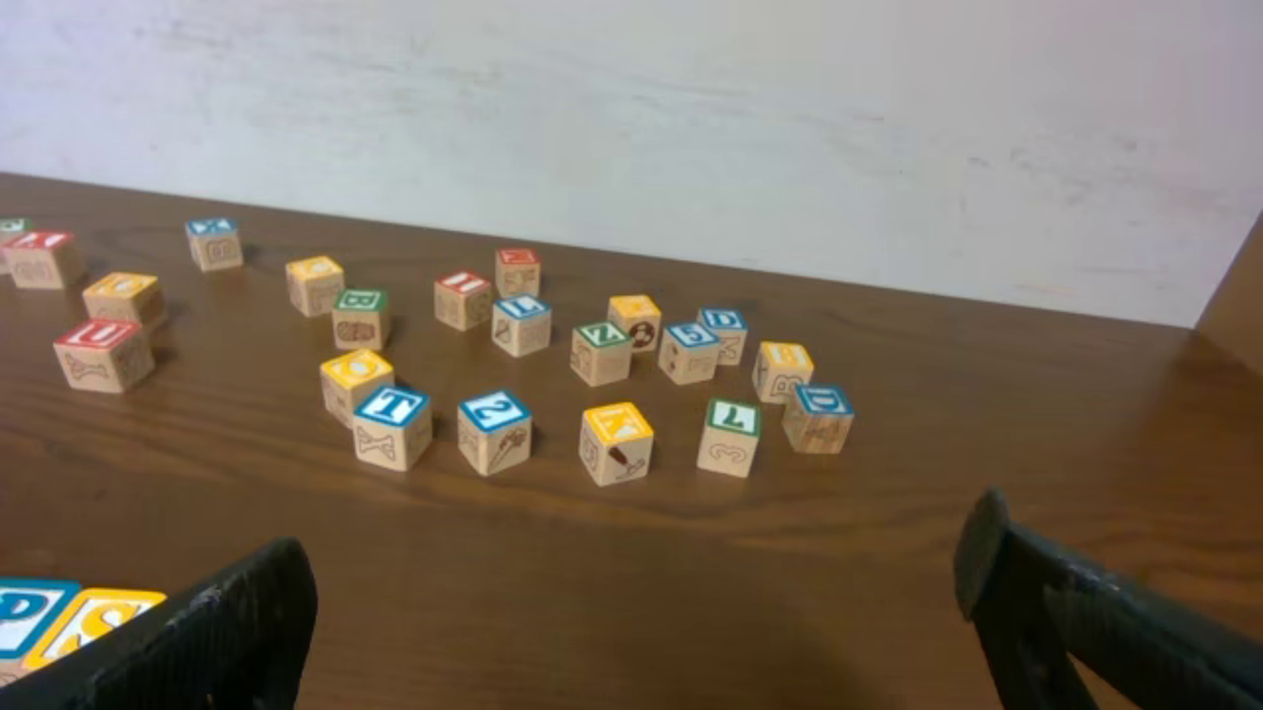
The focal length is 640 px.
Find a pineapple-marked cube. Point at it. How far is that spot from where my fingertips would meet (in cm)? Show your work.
Where the fingertips would meet: pixel (623, 587), depth ≈ 9.5 cm
Pineapple-marked cube: pixel (358, 373), depth ≈ 35.3 cm
Ahead = object depth - fingertip depth = 35.3 - 9.5 = 25.8 cm
Right of the fingertips ≈ -14.7 cm
Down from the fingertips ≈ -2.3 cm
Total distance = √(ahead² + right² + down²) = √(25.8² + (-14.7)² + (-2.3)²) = 29.8 cm
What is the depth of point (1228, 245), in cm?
57.7
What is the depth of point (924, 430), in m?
0.423
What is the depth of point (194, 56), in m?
0.545
